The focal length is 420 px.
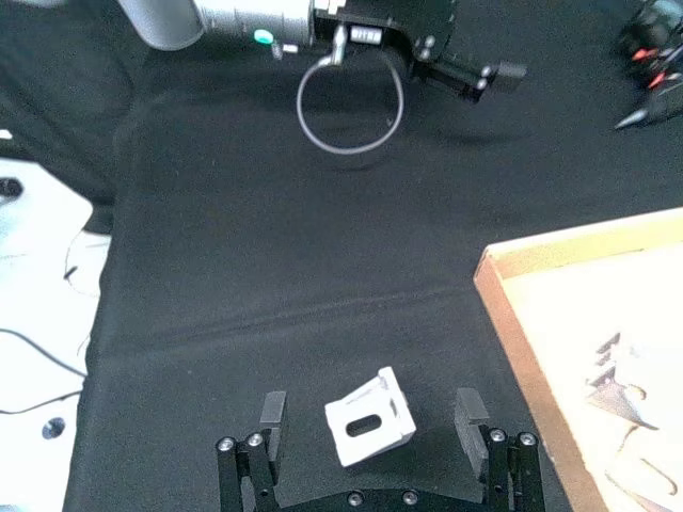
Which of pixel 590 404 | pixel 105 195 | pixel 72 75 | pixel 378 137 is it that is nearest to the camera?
pixel 590 404

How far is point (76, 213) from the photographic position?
1.300 metres

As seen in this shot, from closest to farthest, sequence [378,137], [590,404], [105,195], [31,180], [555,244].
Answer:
1. [590,404]
2. [555,244]
3. [378,137]
4. [105,195]
5. [31,180]

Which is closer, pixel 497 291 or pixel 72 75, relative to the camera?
pixel 497 291

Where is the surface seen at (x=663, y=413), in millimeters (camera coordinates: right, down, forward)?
(191, 93, 247)

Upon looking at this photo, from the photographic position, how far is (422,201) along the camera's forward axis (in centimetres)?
34.1

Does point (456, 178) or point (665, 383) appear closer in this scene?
point (665, 383)

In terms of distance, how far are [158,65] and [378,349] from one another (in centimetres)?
38.5

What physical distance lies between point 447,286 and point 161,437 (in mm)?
208

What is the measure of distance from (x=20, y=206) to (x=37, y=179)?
0.111 metres

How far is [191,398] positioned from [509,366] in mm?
200

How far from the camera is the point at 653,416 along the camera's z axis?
0.246 metres

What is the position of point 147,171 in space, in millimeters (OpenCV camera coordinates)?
(-169, -75, 367)

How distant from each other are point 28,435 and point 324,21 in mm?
803

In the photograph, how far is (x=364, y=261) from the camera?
31.1 centimetres

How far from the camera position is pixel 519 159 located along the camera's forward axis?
365mm

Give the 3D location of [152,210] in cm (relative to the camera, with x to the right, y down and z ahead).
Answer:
(-15.4, -3.8, 34.2)

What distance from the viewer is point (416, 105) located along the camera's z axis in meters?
0.406

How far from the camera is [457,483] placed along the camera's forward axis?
23.0 centimetres

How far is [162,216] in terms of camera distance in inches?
13.36

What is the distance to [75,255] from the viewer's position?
1216 mm

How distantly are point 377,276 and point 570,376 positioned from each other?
5.45 inches
